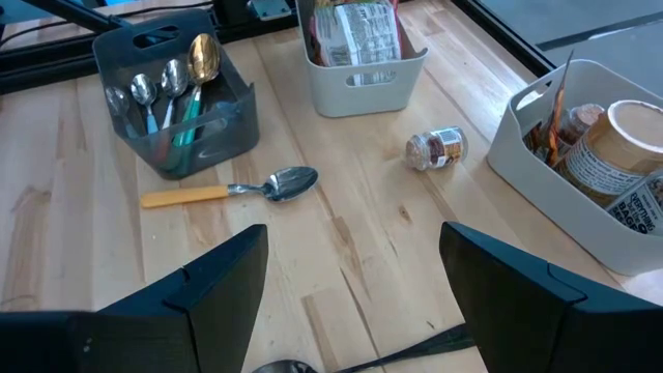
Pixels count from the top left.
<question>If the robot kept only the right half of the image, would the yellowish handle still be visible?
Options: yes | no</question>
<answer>no</answer>
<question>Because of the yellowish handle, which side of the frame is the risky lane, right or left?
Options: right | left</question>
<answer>left</answer>
